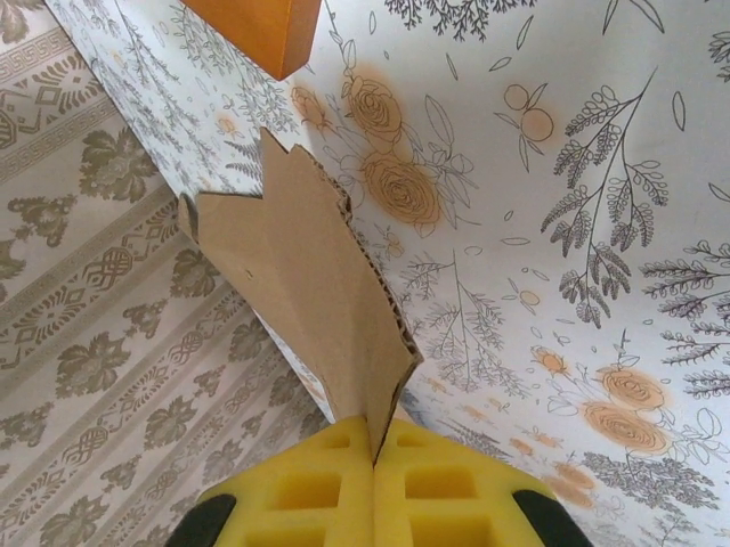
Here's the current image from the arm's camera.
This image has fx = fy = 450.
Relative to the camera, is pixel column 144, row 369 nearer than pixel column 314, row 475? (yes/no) No.
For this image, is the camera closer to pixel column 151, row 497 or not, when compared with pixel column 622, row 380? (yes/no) No.
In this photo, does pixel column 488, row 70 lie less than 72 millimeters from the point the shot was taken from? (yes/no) No.
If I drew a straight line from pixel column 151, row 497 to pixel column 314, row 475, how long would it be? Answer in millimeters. 598 millimeters.
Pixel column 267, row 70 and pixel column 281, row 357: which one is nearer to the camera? Pixel column 267, row 70.
